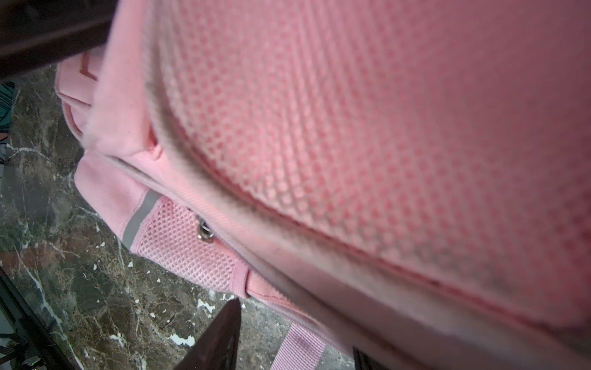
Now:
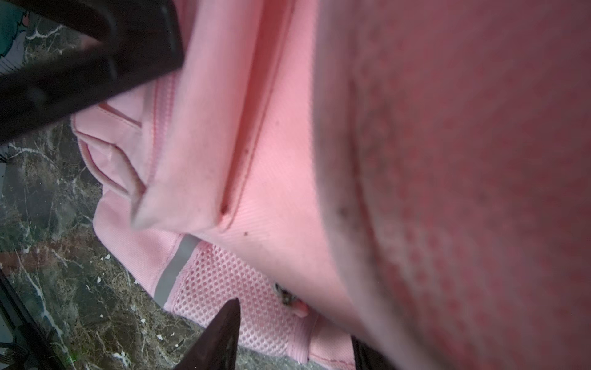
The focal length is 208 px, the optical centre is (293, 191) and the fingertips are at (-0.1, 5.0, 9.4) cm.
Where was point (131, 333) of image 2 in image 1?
[126, 314]
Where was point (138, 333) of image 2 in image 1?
[133, 314]
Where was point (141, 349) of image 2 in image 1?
[136, 328]
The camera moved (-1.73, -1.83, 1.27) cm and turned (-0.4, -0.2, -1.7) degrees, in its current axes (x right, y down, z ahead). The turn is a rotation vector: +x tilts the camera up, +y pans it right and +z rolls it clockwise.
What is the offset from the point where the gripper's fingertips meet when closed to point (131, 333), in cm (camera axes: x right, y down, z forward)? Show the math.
Match in image 1: (126, 314)
Lens distortion: small
Without the rotation = (126, 314) rotated by (0.4, 0.2, 1.7) degrees = (124, 307)
Disparity in y = 307 - 333 = -26 px
Pixels from centre = 307 - 191 = 116 px
Depth = (focal length * move down - pixels from centre * move ahead) / disparity = (208 * (-1.83) - 116 * 1.27) / (-26) = (-380.64 - 147.32) / (-26) = -527.96 / (-26) = 20.3 cm
Right of the camera: about -15.9 cm
Down from the camera: about 13.0 cm
Offset = (right, down, depth) - fingertips = (-15.9, 13.0, 20.3) - (-0.1, 5.0, 9.4) = (-15.8, 8.0, 10.9) cm
Between the fingers? no
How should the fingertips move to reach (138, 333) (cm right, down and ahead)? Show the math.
Match in image 1: (133, 314)
Lens distortion: small
Without the rotation = (133, 314) rotated by (0.4, 0.2, 1.7) degrees = (131, 307)
Disparity in y = 307 - 333 = -26 px
Pixels from centre = 307 - 191 = 116 px
Depth = (focal length * move down - pixels from centre * move ahead) / disparity = (208 * (-1.83) - 116 * 1.27) / (-26) = (-380.64 - 147.32) / (-26) = -527.96 / (-26) = 20.3 cm
Right of the camera: about -15.2 cm
Down from the camera: about 13.0 cm
Offset = (right, down, depth) - fingertips = (-15.2, 13.0, 20.3) - (-0.1, 5.0, 9.4) = (-15.1, 8.0, 10.9) cm
Between the fingers? no
